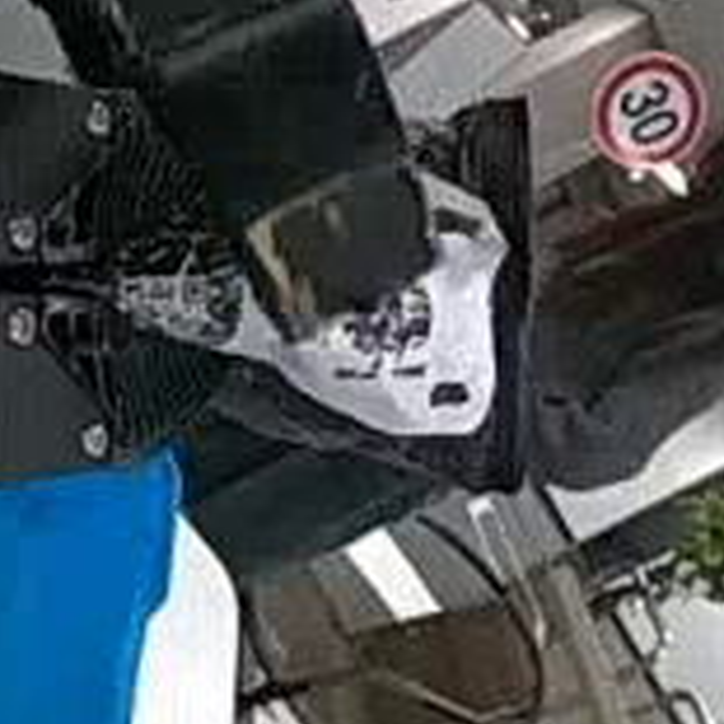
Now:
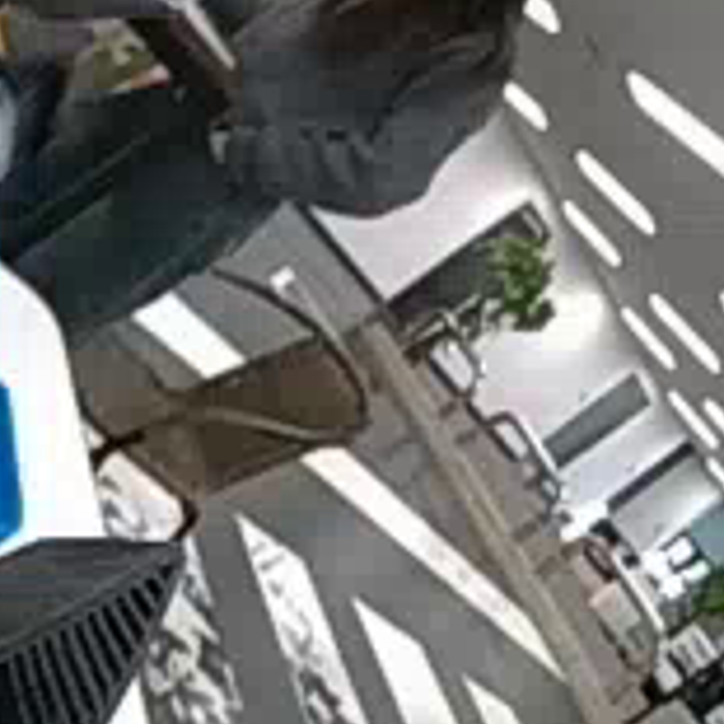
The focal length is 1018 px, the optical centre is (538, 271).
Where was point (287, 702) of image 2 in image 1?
out of view
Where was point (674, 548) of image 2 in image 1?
out of view
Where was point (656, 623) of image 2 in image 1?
out of view
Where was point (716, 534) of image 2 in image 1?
out of view
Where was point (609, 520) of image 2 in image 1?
out of view
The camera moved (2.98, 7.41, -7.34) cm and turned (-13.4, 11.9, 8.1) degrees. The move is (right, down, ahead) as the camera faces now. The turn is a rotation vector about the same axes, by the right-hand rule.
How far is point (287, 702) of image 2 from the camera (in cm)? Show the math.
In image 1: out of view, so can't triangulate
Estimated depth ≈ 261.0 cm
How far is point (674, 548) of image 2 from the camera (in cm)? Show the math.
In image 1: out of view, so can't triangulate
Estimated depth ≈ 821.7 cm
